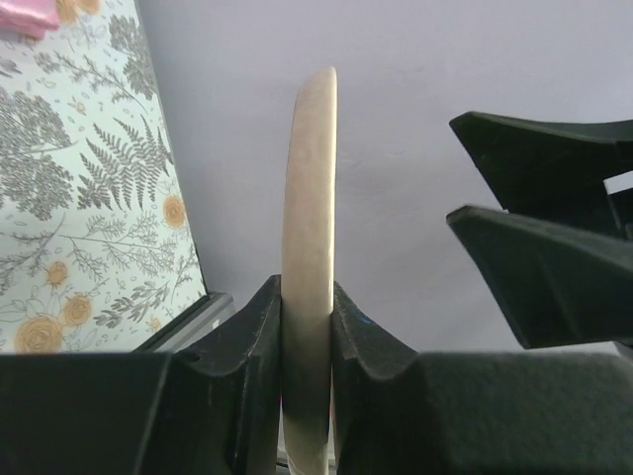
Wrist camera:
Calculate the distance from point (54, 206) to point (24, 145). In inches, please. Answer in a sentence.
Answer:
The straight-line distance between point (54, 206) and point (24, 145) is 2.1 inches.
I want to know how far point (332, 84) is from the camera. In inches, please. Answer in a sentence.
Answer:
The scene depth at point (332, 84) is 5.3 inches.
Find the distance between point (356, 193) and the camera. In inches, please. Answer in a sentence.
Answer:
Measured from the camera, point (356, 193) is 18.8 inches away.
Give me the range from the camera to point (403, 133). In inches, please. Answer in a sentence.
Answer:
Point (403, 133) is at a depth of 17.4 inches.
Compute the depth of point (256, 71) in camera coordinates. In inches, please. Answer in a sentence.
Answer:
Seen from the camera, point (256, 71) lies at a depth of 18.5 inches.
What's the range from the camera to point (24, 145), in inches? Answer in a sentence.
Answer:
By my estimate, point (24, 145) is 12.4 inches from the camera.
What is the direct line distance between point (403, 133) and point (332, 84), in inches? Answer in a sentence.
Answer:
The vector from point (403, 133) to point (332, 84) has a length of 13.0 inches.
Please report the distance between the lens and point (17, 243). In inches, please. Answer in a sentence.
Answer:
The distance from the camera to point (17, 243) is 12.1 inches.
